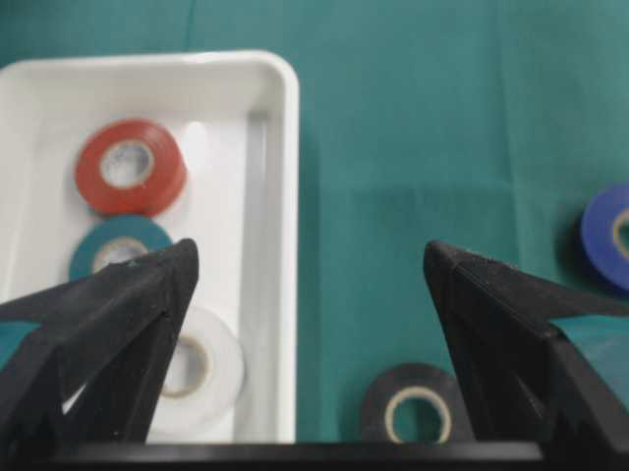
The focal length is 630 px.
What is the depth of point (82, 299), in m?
0.114
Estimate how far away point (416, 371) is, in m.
0.374
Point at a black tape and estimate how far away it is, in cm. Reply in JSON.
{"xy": [420, 380], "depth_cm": 37.2}
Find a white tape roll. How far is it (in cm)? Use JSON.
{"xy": [206, 370], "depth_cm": 38.4}
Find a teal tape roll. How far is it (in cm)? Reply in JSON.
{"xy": [123, 237], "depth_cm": 41.6}
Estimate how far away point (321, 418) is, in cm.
38.5
